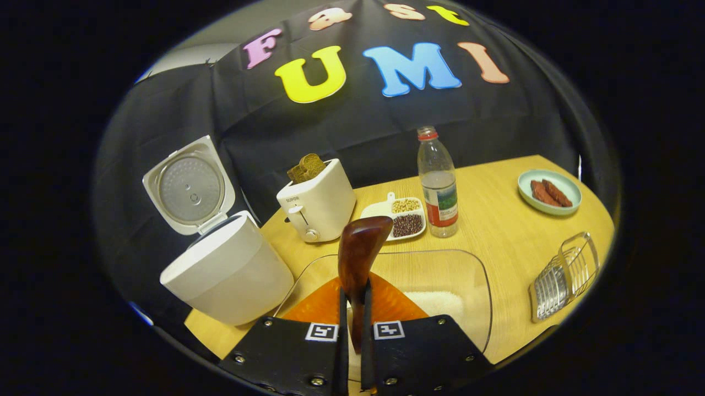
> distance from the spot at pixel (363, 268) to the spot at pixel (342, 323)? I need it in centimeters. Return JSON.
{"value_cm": 4.0}
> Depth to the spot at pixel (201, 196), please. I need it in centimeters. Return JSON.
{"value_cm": 34.0}
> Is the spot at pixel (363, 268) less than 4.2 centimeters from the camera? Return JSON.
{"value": false}
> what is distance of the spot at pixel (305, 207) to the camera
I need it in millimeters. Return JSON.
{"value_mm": 386}
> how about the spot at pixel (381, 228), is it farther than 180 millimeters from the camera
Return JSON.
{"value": false}
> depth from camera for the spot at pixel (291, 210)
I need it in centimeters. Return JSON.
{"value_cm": 39.3}
